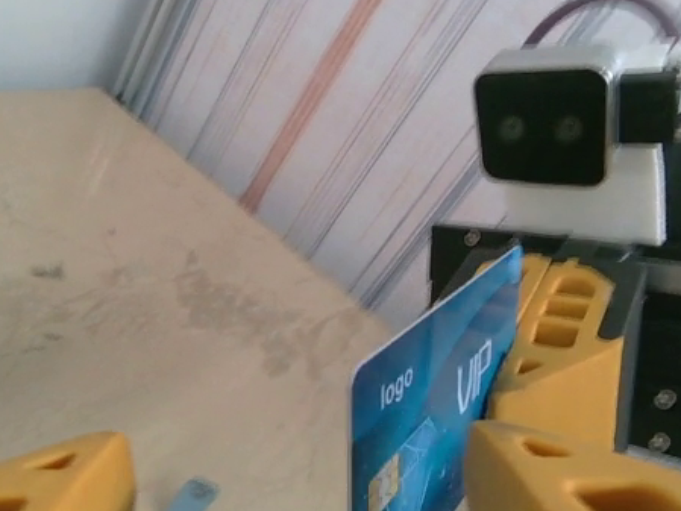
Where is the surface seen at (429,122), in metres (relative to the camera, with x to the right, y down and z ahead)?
(0.109, -0.165, 0.737)

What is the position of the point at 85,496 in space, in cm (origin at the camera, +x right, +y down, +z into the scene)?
(-3.3, 3.1, 7.5)

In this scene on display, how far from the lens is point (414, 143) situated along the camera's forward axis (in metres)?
0.75

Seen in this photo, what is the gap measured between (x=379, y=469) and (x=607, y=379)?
0.254 ft

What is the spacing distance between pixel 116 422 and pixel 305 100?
0.50m

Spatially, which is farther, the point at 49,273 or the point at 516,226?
the point at 49,273

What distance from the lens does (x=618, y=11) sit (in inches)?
25.29

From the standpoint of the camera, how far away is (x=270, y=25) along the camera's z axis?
30.53 inches

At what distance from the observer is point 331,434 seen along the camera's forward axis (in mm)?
546

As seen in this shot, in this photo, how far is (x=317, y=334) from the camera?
2.140 feet

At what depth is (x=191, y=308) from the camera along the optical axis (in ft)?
1.86

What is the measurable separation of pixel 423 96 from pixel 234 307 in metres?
0.35

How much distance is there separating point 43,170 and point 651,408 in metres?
0.59

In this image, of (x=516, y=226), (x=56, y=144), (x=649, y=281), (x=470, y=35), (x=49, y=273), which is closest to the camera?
(x=649, y=281)

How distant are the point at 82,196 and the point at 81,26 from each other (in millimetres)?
330

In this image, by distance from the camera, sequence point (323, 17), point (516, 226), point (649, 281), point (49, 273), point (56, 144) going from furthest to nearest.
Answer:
point (323, 17), point (56, 144), point (49, 273), point (516, 226), point (649, 281)

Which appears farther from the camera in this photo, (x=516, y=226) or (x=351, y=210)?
(x=351, y=210)

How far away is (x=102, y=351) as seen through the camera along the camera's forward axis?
18.37 inches

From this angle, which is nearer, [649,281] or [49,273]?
[649,281]

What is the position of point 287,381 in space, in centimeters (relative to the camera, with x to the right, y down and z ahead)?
(-5.1, 12.0, 56.7)

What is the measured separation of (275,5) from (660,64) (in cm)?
66.9

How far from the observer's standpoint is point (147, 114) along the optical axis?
0.88 m

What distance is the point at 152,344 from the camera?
50.2 centimetres
